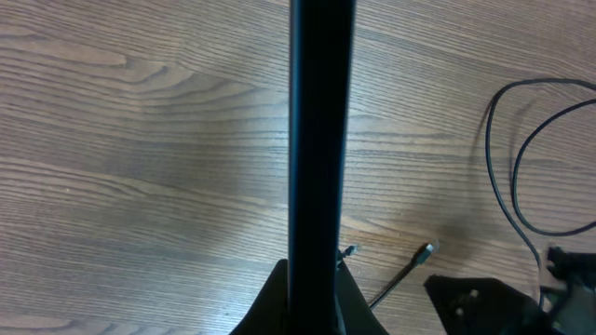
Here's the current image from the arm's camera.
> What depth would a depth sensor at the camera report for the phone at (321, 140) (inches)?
Approximately 2.1 in
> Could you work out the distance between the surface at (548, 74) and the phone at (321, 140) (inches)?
Approximately 18.4 in
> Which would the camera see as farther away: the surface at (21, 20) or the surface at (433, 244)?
The surface at (433, 244)
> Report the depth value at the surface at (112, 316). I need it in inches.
Approximately 13.0 in
